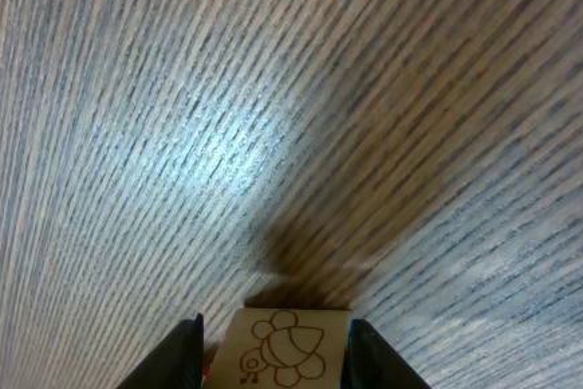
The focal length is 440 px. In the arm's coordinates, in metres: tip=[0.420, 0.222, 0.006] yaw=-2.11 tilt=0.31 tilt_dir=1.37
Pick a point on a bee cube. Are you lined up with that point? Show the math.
Bee cube: at (282, 362)
Where the gripper would land: (273, 339)
Offset right in the picture ≈ 0.003 m
Offset up in the picture ≈ -0.004 m
Picture right, in the arm's axes = (cos(yaw), sin(yaw)) = (cos(-2.11), sin(-2.11)) = (-0.513, -0.858)
Picture up, in the arm's axes = (-sin(yaw), cos(yaw)) = (0.858, -0.513)
Move = offset right × picture right + offset up × picture up = 0.003 × (-0.513, -0.858) + (-0.004) × (0.858, -0.513) = (-0.005, -0.001) m
Target = tip + move = (0.420, 0.222) + (-0.005, -0.001) = (0.415, 0.221) m
Length of the move = √((-0.005)² + (-0.001)²) = 0.005 m
Lined up (within 0.02 m)? 0.005 < 0.02, so yes
